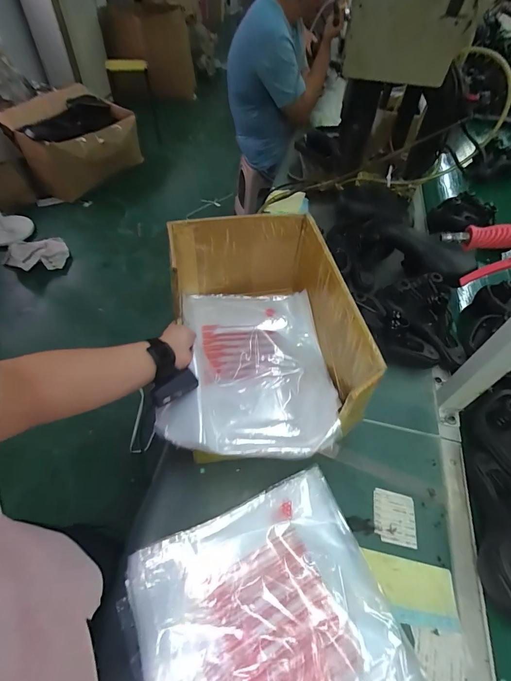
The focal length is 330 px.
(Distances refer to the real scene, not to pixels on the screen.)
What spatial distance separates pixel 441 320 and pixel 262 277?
0.41 metres

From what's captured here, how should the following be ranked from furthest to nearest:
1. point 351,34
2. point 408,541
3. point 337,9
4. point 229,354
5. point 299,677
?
point 337,9 > point 351,34 > point 229,354 > point 408,541 > point 299,677

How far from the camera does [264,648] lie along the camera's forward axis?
439 mm

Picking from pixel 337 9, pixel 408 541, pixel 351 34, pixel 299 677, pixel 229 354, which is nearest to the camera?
pixel 299 677

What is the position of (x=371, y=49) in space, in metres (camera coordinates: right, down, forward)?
(0.279, -0.701, 0.798)

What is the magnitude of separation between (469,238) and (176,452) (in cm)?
56.6

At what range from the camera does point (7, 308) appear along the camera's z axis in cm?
174.0

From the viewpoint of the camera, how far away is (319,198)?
107.9 cm

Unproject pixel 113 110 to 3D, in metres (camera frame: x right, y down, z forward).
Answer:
(-0.855, -1.388, 1.996)

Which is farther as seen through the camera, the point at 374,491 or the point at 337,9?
the point at 337,9

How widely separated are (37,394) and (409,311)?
0.73 metres

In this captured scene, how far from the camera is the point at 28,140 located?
188.1 centimetres

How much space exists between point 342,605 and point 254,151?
1665 millimetres

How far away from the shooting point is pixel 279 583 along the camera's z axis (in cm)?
47.9

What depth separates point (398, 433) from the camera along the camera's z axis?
641 mm

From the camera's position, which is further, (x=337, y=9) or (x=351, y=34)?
(x=337, y=9)

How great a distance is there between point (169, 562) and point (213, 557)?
6.6cm

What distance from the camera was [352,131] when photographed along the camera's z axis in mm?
1044

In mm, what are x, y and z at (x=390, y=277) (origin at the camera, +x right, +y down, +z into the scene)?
(397, -184, 972)

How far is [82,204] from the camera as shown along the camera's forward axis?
204.0 centimetres

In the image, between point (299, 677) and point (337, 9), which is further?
point (337, 9)

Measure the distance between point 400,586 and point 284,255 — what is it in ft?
2.07

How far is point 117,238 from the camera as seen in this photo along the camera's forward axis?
6.407ft
